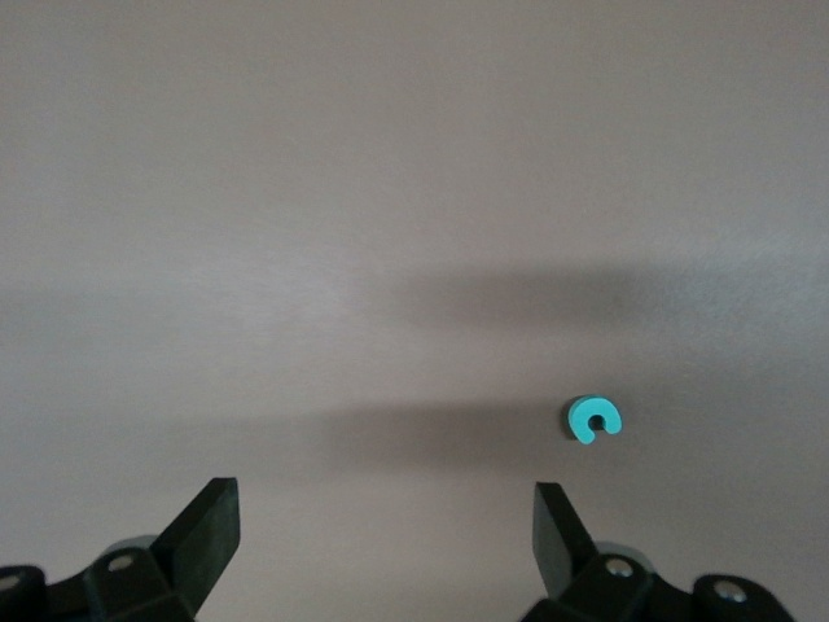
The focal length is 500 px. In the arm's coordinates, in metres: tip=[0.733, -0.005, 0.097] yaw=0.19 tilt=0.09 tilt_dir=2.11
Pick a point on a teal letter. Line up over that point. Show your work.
Teal letter: pixel (595, 420)
Spot straight below the gripper: (404, 437)
Gap right in the image ≈ 0.095 m
Gap up in the image ≈ 0.008 m
Image right, in the arm's axes = (cos(yaw), sin(yaw)) = (cos(0.19), sin(0.19)) = (0.982, 0.189)
Image up, in the arm's axes = (-sin(yaw), cos(yaw)) = (-0.189, 0.982)
Move = gap right * image right + gap up * image up = 0.095 * (0.982, 0.189) + 0.008 * (-0.189, 0.982) = (0.092, 0.026) m
New position = tip + move = (0.733, -0.005) + (0.092, 0.026) = (0.825, 0.021) m
Distance to move = sqrt(0.092^2 + 0.026^2) = 0.096 m
Lined up to begin with (within 0.02 m)? 0.096 >= 0.02, so no
